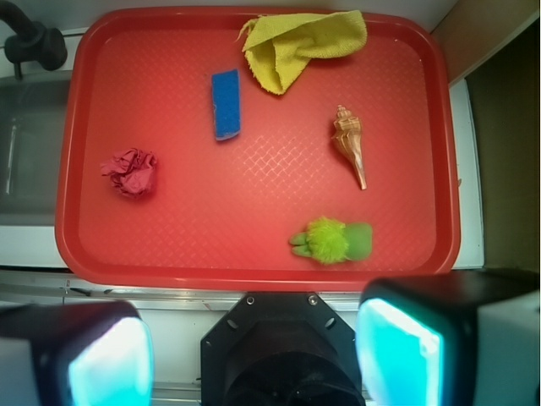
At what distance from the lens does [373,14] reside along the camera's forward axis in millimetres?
298

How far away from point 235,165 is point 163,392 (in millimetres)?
239

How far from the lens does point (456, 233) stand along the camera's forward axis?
0.28 meters

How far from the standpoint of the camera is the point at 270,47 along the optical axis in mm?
281

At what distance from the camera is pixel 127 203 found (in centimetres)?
28.2

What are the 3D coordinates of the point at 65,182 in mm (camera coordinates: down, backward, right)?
(-25, -268, -190)

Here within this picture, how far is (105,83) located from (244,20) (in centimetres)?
16.7

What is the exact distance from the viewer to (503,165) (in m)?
0.28

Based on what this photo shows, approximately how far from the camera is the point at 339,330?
0.25 meters

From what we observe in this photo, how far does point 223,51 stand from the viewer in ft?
0.98

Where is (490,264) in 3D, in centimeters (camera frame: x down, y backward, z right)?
(6.4, -29.3, 26.3)

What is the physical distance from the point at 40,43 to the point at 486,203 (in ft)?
1.69

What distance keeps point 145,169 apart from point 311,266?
0.19 meters

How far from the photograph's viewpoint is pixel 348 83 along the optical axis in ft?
0.99

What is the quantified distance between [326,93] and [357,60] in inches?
2.20

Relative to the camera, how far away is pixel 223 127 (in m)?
0.27

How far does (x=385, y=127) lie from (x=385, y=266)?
5.89 inches

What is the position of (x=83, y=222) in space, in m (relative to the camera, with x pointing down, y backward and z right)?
(0.015, -0.278, -0.178)
